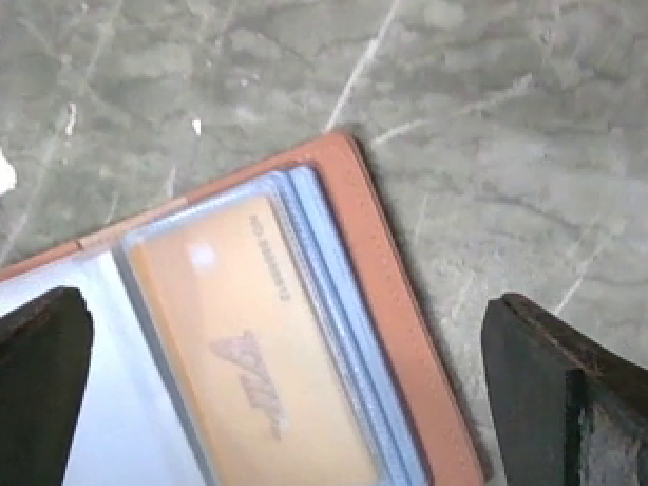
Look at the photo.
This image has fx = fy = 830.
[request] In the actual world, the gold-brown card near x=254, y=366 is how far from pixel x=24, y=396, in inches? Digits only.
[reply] 5
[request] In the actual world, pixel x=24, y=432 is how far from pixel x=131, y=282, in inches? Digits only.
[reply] 5
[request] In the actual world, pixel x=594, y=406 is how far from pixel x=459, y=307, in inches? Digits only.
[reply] 5
